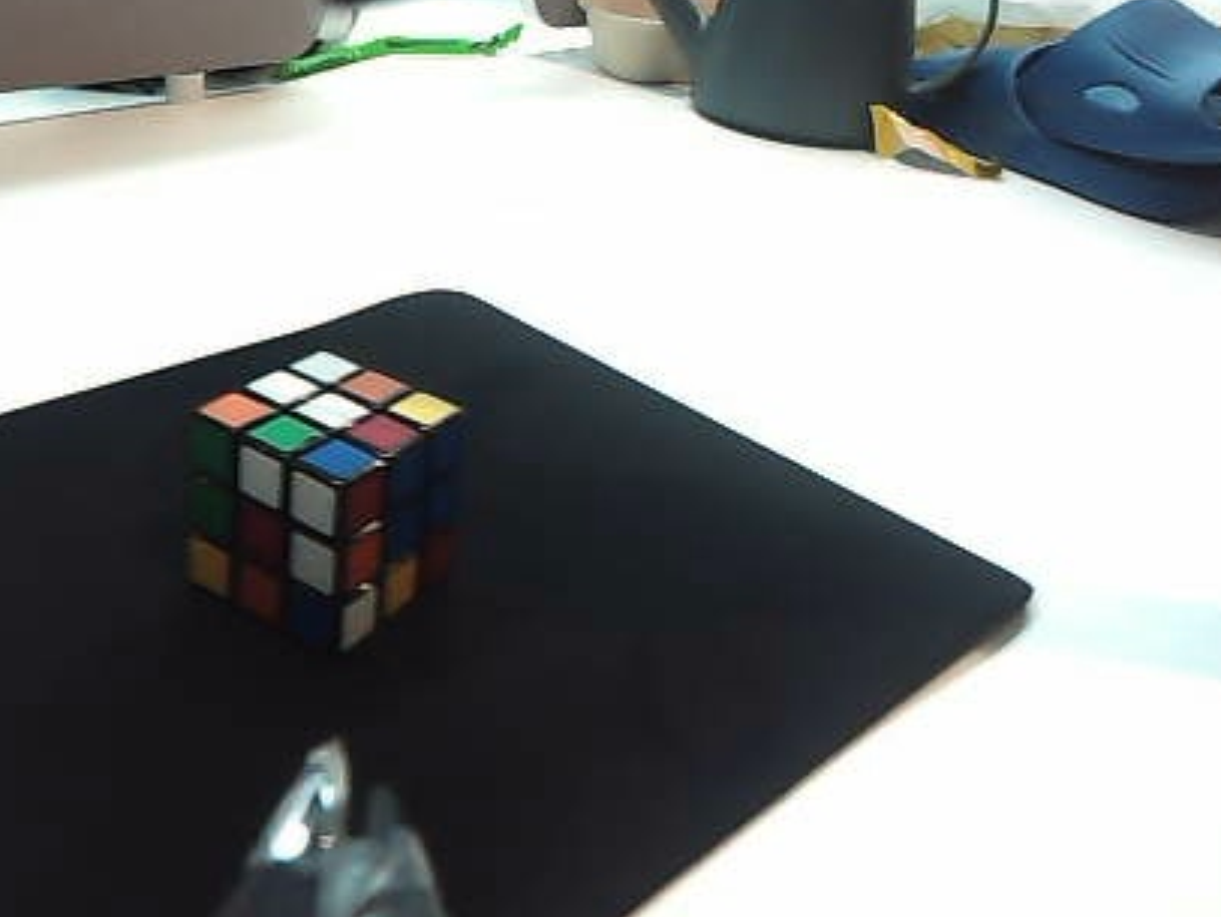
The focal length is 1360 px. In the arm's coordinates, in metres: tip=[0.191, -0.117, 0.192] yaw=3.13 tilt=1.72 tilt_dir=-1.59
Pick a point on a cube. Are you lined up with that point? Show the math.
Cube: pixel (323, 497)
Spot straight below the gripper: below the picture
Gap right in the picture ≈ -0.030 m
Gap up in the picture ≈ 0.249 m
Picture right, in the arm's axes = (cos(yaw), sin(yaw)) = (cos(3.13), sin(3.13)) = (-1.000, 0.012)
Picture up, in the arm's axes = (-sin(yaw), cos(yaw)) = (-0.012, -1.000)
Move = gap right · picture right + gap up · picture up = -0.030 · (-1.000, 0.012) + 0.249 · (-0.012, -1.000) = (0.027, -0.249) m
New position = tip + move = (0.191, -0.117) + (0.027, -0.249) = (0.218, -0.366) m
Distance to move = √(0.027² + (-0.249)²) = 0.250 m
Lined up (within 0.02 m)? 0.250 ≥ 0.02, so no
